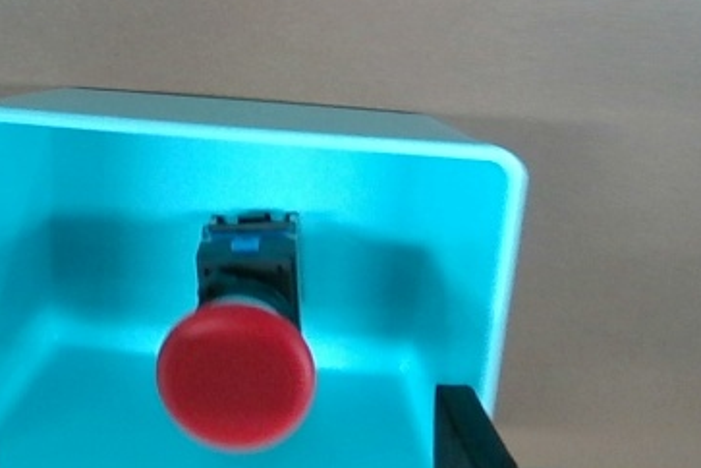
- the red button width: 1.5 inches
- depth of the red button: 7.0 inches
